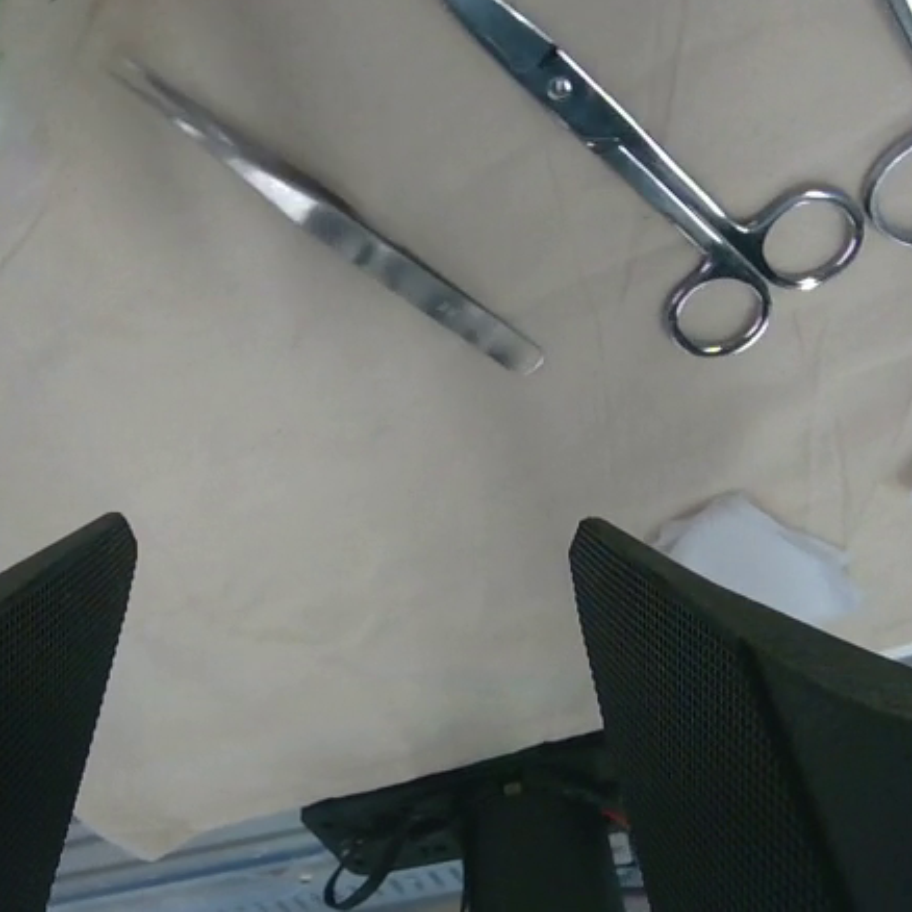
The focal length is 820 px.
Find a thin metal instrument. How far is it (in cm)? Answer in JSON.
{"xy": [313, 209], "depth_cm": 19.7}
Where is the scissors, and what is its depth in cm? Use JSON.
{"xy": [729, 244], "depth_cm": 20.2}
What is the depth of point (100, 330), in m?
0.22
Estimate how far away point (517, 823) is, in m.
0.32
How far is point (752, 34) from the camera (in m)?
0.17
